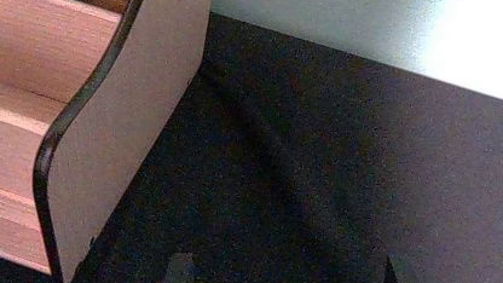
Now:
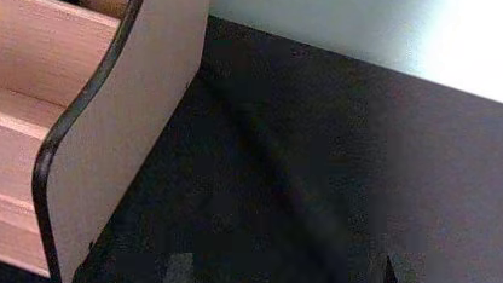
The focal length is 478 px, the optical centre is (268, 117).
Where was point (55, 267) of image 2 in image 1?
[56, 265]
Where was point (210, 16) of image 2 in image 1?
[212, 12]
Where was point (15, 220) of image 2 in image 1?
[15, 217]
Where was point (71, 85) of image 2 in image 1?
[72, 80]
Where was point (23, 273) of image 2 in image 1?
[24, 271]
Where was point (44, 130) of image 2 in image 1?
[44, 125]
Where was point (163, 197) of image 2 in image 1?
[165, 194]
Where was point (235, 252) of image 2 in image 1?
[236, 249]
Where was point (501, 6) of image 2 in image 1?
out of view
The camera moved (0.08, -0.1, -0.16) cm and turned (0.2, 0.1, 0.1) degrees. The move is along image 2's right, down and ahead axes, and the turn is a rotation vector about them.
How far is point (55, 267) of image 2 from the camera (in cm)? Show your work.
In image 1: (56, 265)
Lens distortion: small
With the camera's turn undone = (56, 265) rotated by (-0.2, -0.1, -0.1) degrees = (55, 267)
Disparity in x = 55 - 55 = 0 px, too small to triangulate
Depth by eye ≈ 20.2 cm
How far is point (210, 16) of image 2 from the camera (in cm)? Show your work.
In image 1: (212, 12)
Lens distortion: small
With the camera's turn undone = (212, 12) rotated by (-0.2, -0.1, -0.1) degrees = (211, 14)
Disparity in y = 14 - 16 = -2 px, too small to triangulate
Depth by eye ≈ 42.0 cm
